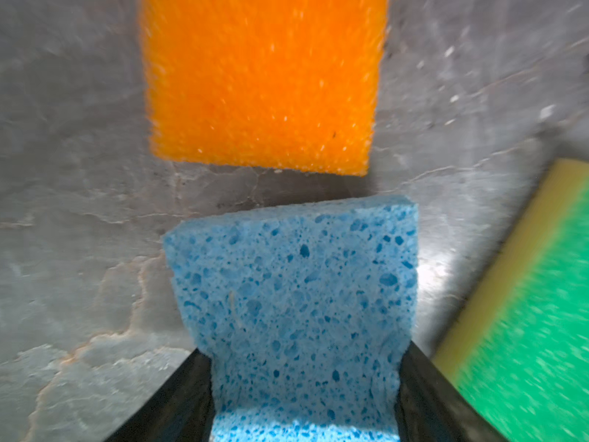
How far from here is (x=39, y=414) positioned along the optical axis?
142mm

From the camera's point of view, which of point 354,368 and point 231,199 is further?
point 231,199

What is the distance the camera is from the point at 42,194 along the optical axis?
0.358 ft

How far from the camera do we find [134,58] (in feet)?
0.301

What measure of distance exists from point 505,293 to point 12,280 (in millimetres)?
209

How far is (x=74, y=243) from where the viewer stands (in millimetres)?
114

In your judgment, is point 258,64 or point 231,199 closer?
point 258,64

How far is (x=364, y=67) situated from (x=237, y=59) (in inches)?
1.42

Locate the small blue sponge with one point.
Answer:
(294,275)

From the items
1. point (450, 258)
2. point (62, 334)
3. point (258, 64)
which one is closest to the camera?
point (258, 64)

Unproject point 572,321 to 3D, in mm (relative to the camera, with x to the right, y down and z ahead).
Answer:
(94, 32, 80)

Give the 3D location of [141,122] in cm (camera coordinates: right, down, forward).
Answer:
(-5.9, -3.6, 9.7)

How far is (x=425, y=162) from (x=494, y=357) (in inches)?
2.81

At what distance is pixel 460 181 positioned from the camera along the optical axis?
3.59 inches

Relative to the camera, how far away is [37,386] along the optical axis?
0.449ft

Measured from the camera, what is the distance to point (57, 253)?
11.6cm

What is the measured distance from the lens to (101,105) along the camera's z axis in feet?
0.319
